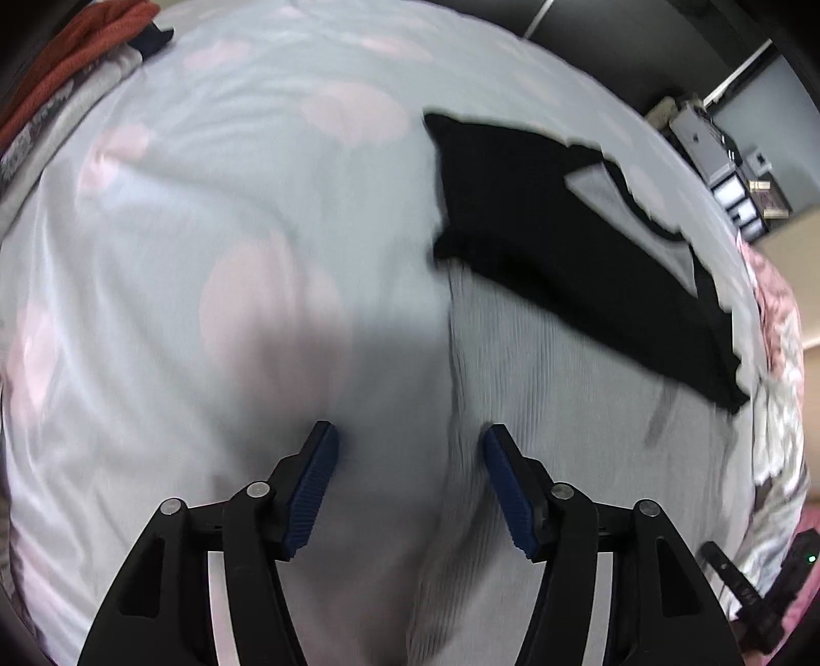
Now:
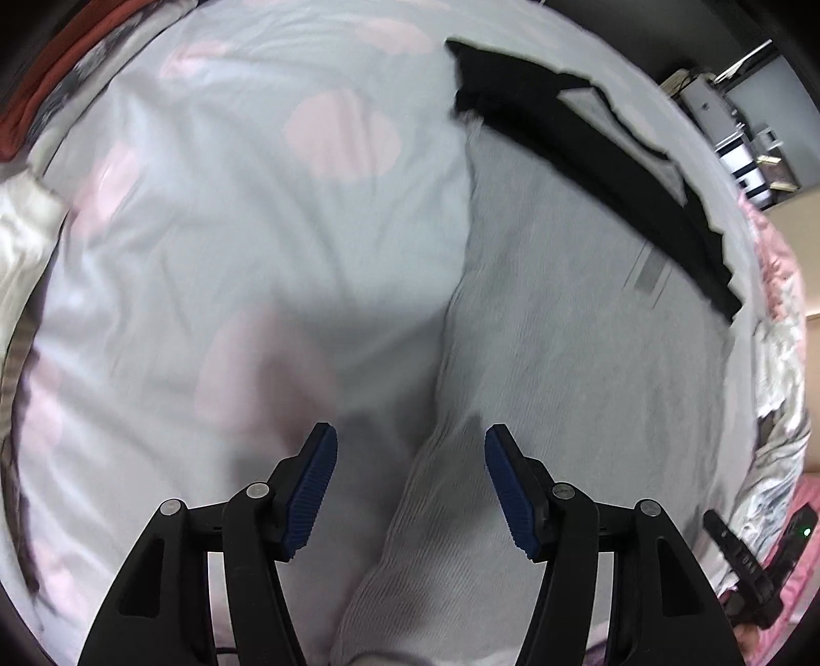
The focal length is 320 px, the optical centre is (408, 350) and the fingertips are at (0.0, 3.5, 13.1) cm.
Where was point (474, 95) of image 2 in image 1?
[464, 241]
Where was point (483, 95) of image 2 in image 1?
[476, 239]
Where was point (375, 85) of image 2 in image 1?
[320, 215]
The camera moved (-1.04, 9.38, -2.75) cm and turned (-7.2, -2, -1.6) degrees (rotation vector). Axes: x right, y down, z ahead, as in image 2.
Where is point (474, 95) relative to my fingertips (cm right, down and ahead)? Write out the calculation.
Same point in image 1: (464, 241)
Lens distortion: too large to triangulate
Depth ~ 15.5 cm
Right of the camera ~ 4.3 cm
Down from the camera ~ -16.6 cm
From the fingertips = (right, down, depth) - fingertips = (4.3, -16.6, 15.5) - (0.0, 3.5, 13.1) = (4.3, -20.1, 2.4) cm
Would the fingertips close on that exact spot? no
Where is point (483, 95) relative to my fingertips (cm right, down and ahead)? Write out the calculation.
Same point in image 1: (476, 239)
Lens distortion: too large to triangulate
Depth ~ 15.4 cm
Right of the camera ~ 4.8 cm
Down from the camera ~ -16.7 cm
From the fingertips = (right, down, depth) - fingertips = (4.8, -16.7, 15.4) - (0.0, 3.5, 13.1) = (4.8, -20.2, 2.3) cm
Would the fingertips close on that exact spot? no
